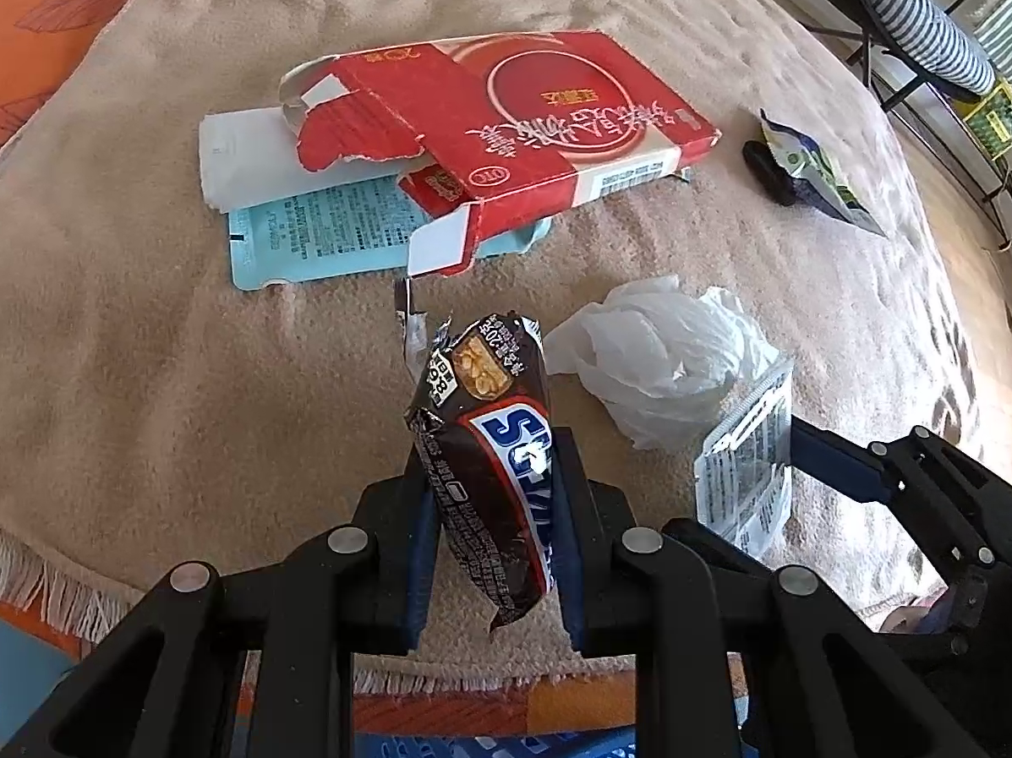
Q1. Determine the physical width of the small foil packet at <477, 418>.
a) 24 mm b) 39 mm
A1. a) 24 mm

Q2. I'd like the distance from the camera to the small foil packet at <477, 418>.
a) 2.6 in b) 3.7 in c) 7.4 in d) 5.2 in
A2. b) 3.7 in

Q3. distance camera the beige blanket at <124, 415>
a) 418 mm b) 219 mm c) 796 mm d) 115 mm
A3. d) 115 mm

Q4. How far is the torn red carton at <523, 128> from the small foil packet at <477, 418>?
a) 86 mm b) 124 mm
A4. a) 86 mm

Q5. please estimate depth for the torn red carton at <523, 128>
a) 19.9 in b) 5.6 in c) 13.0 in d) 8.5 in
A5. b) 5.6 in

